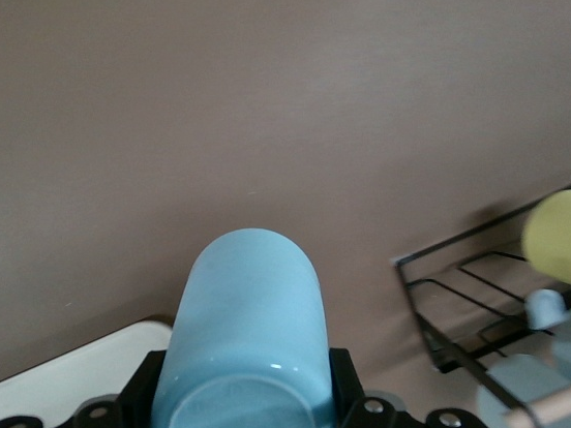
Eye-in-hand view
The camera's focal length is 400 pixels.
the beige tray at (x=42, y=392)-the yellow cup at (x=567, y=237) closer to camera:
the yellow cup
the light blue cup at (x=246, y=356) range from camera:
4 in
the spot at pixel (x=218, y=171) camera depth:
15 in
dist the yellow cup at (x=567, y=237) to the light blue cup at (x=246, y=356):
11 in
real distance the spot at pixel (x=1, y=78) to the beige tray at (x=42, y=392):
12 in
